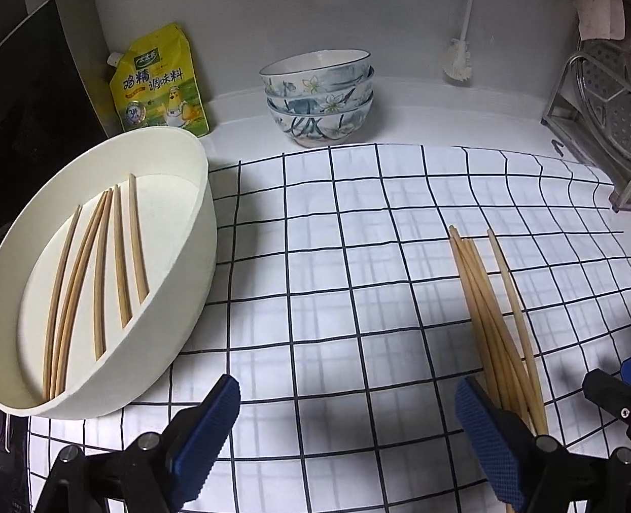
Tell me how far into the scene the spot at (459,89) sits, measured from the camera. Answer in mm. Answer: 381 millimetres
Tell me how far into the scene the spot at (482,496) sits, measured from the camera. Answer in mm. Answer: 132 millimetres
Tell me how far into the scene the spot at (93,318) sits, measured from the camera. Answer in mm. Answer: 208 millimetres
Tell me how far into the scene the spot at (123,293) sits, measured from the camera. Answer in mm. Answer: 216 millimetres
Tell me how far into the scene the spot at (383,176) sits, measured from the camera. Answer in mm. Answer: 296 millimetres
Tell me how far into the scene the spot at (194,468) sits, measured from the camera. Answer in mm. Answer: 67 millimetres
